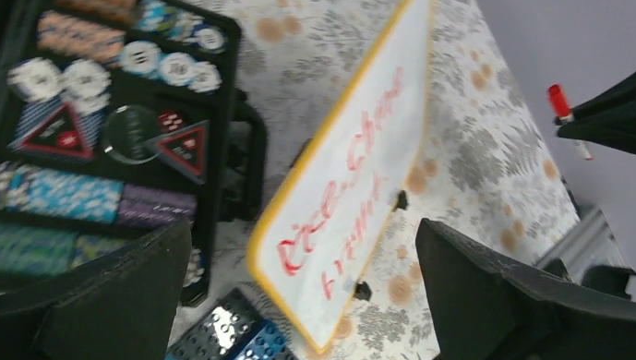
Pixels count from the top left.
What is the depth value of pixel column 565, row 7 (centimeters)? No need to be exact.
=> 76 cm.
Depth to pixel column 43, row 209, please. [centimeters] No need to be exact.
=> 33 cm.
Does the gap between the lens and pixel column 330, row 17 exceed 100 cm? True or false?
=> False.
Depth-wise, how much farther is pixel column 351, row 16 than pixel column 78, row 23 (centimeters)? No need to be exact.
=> 27 cm.
